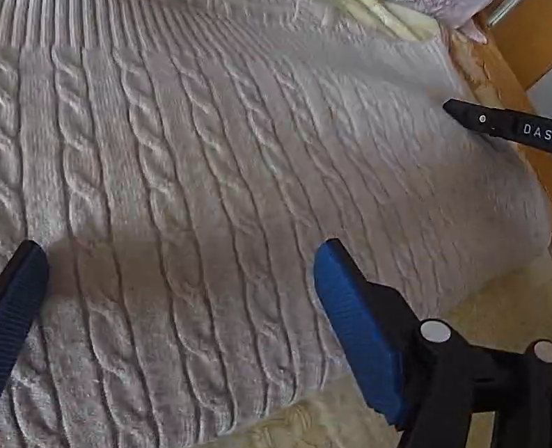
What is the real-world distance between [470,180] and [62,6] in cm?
27.7

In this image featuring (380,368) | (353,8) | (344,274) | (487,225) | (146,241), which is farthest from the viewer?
(353,8)

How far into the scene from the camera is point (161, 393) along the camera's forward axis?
0.392ft

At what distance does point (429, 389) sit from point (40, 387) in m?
0.096

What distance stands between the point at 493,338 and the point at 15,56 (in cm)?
32.6

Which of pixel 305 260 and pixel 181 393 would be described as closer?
pixel 181 393

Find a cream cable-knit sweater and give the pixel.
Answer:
(115, 116)

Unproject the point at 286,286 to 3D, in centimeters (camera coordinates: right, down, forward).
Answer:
(0.4, 2.3, 15.8)

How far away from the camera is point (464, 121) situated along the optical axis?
299 mm

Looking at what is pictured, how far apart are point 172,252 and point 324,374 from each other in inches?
3.01

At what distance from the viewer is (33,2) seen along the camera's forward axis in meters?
0.149

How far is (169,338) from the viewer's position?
0.125 meters

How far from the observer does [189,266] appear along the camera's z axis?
0.136 meters

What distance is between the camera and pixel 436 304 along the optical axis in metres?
0.212

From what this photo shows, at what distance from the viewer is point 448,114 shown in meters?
0.305

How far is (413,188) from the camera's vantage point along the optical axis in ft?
0.764

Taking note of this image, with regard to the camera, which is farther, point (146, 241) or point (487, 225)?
point (487, 225)

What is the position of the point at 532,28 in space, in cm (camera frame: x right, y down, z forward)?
(107.2, -68.1, 135.4)
